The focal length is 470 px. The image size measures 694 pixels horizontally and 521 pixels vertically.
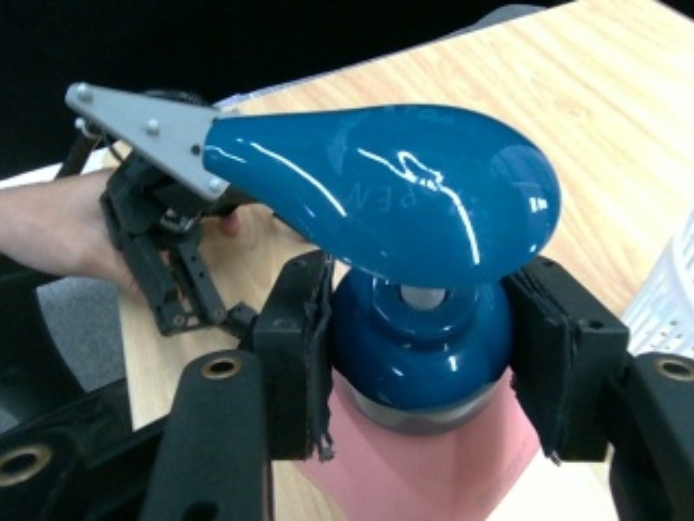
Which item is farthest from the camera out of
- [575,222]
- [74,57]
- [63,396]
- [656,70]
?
[74,57]

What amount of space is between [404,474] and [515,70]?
1.478ft

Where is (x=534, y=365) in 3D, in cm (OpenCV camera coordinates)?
(3.3, 1.9, 8.1)

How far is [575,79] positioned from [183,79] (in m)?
1.046

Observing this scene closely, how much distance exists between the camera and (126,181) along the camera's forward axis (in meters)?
0.251

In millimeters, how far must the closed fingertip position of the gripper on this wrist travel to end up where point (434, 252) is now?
56

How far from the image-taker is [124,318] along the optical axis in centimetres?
32.9

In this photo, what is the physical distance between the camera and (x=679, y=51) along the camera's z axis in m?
0.438

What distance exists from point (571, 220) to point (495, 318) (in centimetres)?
28.7

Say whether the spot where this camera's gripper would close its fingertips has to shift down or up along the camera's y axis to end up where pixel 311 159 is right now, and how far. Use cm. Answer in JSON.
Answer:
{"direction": "up", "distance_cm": 1.9}

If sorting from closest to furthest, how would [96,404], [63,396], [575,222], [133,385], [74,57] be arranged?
[133,385], [575,222], [96,404], [63,396], [74,57]

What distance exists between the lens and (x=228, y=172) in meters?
0.062

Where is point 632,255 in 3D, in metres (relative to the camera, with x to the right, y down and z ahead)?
(0.194, -0.004, 0.308)

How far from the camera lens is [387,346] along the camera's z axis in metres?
0.077

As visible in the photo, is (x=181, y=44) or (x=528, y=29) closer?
(x=528, y=29)

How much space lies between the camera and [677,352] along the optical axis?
7.71 inches

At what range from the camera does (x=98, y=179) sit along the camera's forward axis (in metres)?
0.293

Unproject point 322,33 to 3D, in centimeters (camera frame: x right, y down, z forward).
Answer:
(-6.7, -62.4, 129.8)

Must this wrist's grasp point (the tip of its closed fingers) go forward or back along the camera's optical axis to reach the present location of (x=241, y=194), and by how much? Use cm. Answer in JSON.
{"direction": "forward", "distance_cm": 19.3}

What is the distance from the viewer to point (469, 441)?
0.289 ft

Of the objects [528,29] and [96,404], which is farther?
[528,29]

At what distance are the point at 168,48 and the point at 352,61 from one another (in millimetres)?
527

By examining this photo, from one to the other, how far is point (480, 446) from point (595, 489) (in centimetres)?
18.9

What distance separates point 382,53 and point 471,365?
1.516 meters

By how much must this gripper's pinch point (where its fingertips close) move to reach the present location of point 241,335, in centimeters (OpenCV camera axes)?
(-7.5, 3.6, 16.2)

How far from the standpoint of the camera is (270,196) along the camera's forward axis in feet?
0.200

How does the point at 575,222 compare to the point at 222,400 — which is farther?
the point at 575,222
